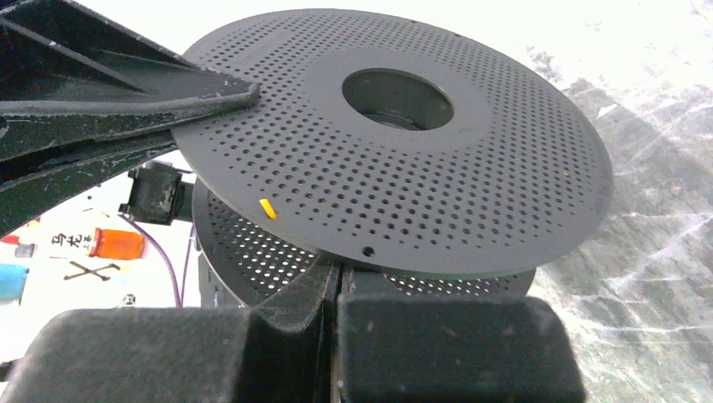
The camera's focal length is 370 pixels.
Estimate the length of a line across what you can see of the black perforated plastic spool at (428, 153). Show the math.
True size ≈ 14.0 cm
Opposite edges: (256, 107), (609, 203)
Apparent size = sqrt((609 - 256)^2 + (203 - 107)^2) = 366 px
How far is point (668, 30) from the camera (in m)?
0.20
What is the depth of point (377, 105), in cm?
18.6
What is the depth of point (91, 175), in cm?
12.2
